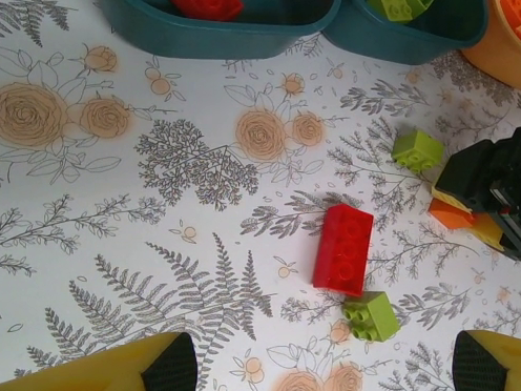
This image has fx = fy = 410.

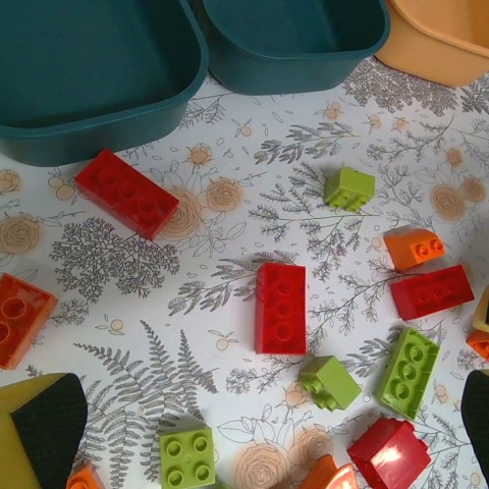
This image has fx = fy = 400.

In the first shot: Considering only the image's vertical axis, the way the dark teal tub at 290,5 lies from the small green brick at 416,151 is up.
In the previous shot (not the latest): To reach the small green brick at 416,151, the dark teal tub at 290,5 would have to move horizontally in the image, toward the right.
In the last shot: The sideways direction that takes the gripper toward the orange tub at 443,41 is right.
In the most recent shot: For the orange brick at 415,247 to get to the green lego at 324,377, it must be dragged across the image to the left.
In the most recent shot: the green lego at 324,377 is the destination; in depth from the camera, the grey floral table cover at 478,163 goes closer
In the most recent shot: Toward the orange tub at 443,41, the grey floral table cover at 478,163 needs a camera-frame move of 0.061 metres to the left, 0.100 metres up and 0.054 metres back.
